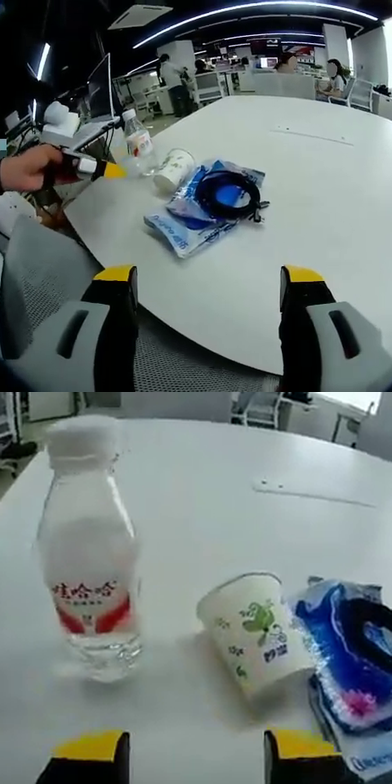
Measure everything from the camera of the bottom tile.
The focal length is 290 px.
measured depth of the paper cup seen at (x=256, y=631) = 19.4 centimeters.
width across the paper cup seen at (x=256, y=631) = 6.0 centimeters.
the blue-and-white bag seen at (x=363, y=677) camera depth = 21.0 centimeters.
